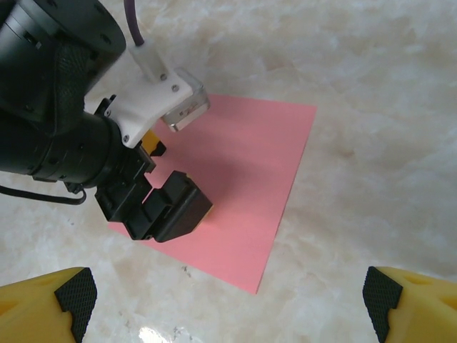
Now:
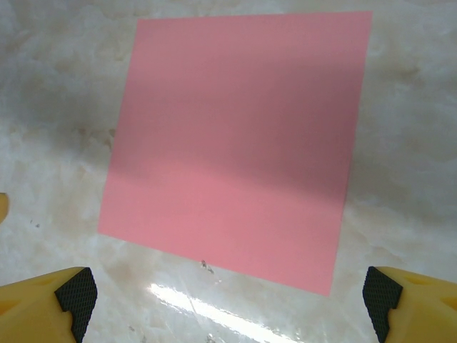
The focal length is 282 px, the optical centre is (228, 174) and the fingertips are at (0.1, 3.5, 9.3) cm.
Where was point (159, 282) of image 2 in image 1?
[149, 279]
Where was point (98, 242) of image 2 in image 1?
[113, 242]
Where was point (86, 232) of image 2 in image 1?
[106, 234]
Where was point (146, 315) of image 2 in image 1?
[134, 304]
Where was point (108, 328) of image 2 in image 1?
[103, 310]
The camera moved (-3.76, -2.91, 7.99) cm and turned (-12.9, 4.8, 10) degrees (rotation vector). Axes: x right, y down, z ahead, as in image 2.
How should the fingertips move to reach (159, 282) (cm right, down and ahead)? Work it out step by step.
Match in image 1: (149, 279)
Lens distortion: small
Without the rotation = (149, 279) rotated by (12.9, -4.8, -10) degrees = (142, 227)
Shift in y = 227 - 282 = -55 px
Pixels from centre = 227 - 174 = 53 px
Depth = (focal length * move down - pixels from centre * move ahead) / shift = (282 * (-2.91) - 53 * 7.99) / (-55) = (-820.62 - 423.47) / (-55) = -1244.09 / (-55) = 22.6 cm
Right of the camera = (x - centre x) * depth / focal length = (159 - 228) * 22.6 / 282 = -5.5 cm
Down from the camera = (y - centre y) * depth / focal length = (282 - 174) * 22.6 / 282 = 8.7 cm
From the fingertips = (right, down, depth) - fingertips = (-5.5, 8.7, 22.6) - (0.1, 3.5, 9.3) = (-5.6, 5.2, 13.3) cm
Between the fingers? no
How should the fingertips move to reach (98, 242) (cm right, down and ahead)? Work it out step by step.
Match in image 1: (113, 242)
Lens distortion: small
Without the rotation = (113, 242) rotated by (12.9, -4.8, -10) degrees = (98, 200)
Shift in y = 200 - 242 = -42 px
Pixels from centre = 200 - 174 = 26 px
Depth = (focal length * move down - pixels from centre * move ahead) / shift = (282 * (-2.91) - 26 * 7.99) / (-42) = (-820.62 - 207.74) / (-42) = -1028.36 / (-42) = 24.5 cm
Right of the camera = (x - centre x) * depth / focal length = (98 - 228) * 24.5 / 282 = -11.3 cm
Down from the camera = (y - centre y) * depth / focal length = (242 - 174) * 24.5 / 282 = 5.9 cm
From the fingertips = (right, down, depth) - fingertips = (-11.3, 5.9, 24.5) - (0.1, 3.5, 9.3) = (-11.4, 2.4, 15.2) cm
Between the fingers? no
